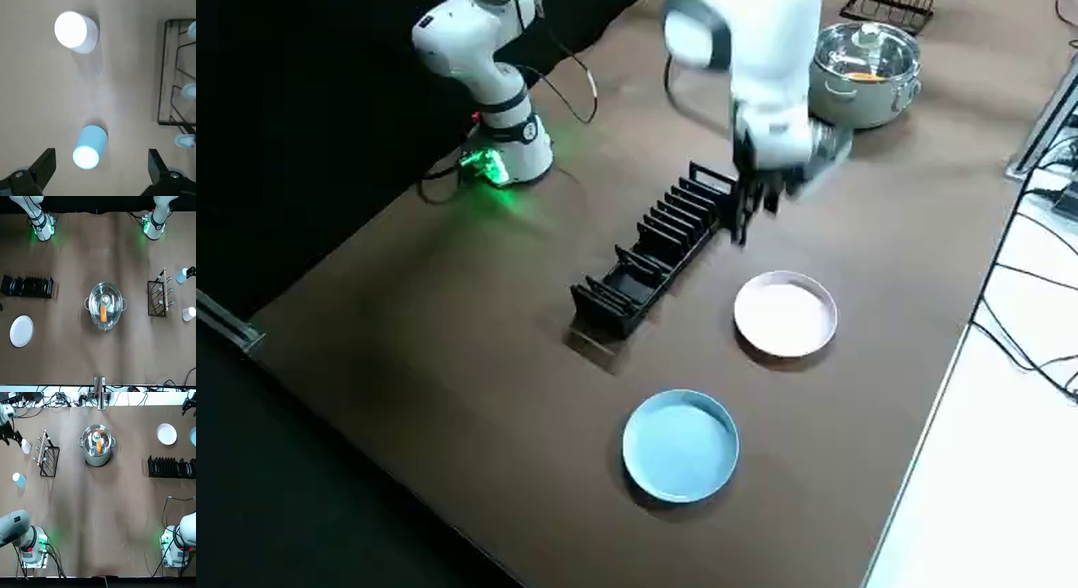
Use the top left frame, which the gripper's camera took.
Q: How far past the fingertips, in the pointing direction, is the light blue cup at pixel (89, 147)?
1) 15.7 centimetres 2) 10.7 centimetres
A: 1) 15.7 centimetres
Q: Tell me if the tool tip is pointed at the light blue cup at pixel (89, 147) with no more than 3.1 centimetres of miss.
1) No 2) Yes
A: 1) No
